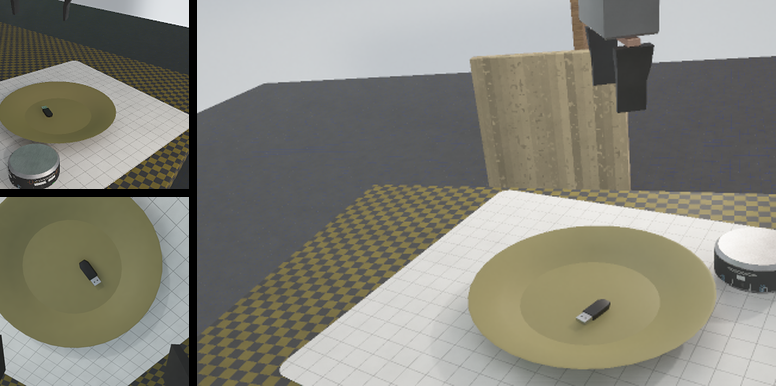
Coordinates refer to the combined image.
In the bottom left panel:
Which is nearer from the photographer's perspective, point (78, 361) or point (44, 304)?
point (44, 304)

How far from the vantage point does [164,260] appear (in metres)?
0.341

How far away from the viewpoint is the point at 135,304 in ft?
1.162

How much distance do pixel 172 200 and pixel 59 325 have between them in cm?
25.0

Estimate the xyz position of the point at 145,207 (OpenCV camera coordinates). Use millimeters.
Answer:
(68, -113, 309)

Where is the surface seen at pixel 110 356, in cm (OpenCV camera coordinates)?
(3.0, 11.9, 41.9)

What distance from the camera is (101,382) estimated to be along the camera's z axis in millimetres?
447

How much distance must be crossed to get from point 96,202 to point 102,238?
0.049 m

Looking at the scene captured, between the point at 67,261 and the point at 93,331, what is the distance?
0.123 meters

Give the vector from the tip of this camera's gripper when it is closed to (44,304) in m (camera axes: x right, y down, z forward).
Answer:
(-0.076, -0.014, 0.245)

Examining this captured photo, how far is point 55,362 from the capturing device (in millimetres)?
424

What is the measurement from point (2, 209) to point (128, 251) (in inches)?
6.94

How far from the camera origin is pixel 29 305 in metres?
0.362

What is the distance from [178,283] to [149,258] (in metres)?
0.072

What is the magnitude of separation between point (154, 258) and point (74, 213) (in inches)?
4.95

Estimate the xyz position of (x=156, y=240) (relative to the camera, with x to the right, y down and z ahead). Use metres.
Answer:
(0.082, -0.068, 0.305)

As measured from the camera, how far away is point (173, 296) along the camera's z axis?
1.205 ft

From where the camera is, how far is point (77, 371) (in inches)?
17.08

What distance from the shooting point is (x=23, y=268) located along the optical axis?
1.115 ft

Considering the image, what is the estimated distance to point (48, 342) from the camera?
0.375 meters

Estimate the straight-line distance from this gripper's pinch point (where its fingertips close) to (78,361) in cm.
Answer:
31.6
